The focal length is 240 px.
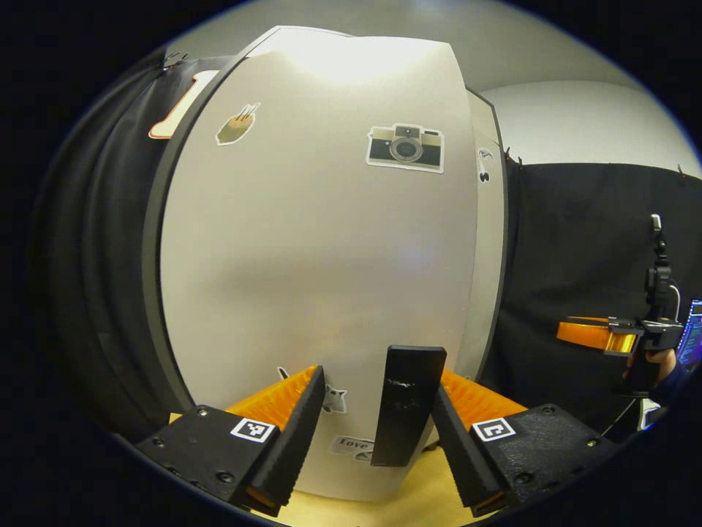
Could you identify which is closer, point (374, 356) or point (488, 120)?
point (374, 356)

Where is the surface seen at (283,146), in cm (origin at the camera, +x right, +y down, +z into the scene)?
(-4.8, -9.0, 13.7)

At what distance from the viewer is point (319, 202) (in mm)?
137

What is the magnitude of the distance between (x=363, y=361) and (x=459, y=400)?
0.220ft

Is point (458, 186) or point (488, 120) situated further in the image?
point (488, 120)

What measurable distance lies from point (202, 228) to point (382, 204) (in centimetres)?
12.3

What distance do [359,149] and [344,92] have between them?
0.219ft

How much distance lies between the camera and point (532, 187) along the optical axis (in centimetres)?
66.5

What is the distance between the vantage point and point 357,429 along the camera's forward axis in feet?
0.455

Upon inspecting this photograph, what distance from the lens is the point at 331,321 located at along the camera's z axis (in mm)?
139

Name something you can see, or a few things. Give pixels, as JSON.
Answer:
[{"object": "yellowish floor", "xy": [418, 498]}]

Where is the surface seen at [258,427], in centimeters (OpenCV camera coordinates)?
(-3.9, 7.2, 6.5)

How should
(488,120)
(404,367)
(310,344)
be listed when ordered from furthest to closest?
1. (488,120)
2. (310,344)
3. (404,367)

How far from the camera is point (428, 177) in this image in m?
0.135

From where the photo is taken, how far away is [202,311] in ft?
0.458

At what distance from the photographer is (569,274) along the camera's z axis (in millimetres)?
535

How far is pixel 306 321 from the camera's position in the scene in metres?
0.139

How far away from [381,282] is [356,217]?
4.6 centimetres
